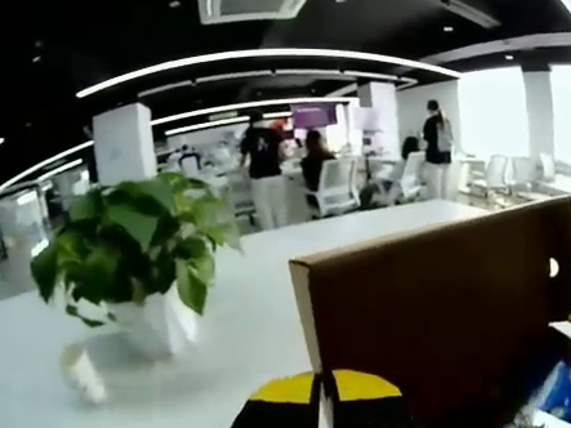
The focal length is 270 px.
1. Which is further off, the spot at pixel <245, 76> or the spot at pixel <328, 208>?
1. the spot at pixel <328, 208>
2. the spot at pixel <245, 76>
2.
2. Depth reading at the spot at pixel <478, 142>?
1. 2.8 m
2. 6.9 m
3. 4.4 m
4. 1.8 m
3.
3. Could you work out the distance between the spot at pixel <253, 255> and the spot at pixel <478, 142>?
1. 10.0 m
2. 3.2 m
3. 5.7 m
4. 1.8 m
3.
